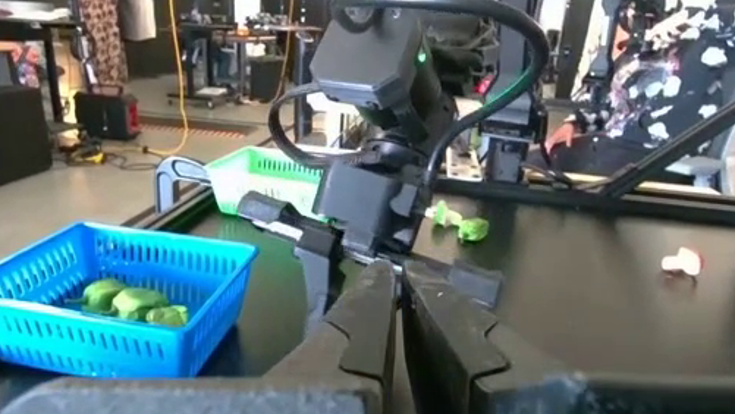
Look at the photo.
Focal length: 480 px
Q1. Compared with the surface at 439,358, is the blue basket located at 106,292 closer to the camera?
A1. nope

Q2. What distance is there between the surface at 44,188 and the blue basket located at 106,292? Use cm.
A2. 331.3 cm

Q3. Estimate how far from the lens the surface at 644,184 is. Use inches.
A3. 28.1 in

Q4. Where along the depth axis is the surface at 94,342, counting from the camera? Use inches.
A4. 10.6 in

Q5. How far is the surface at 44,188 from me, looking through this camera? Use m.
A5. 3.029 m

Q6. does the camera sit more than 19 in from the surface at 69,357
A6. nope

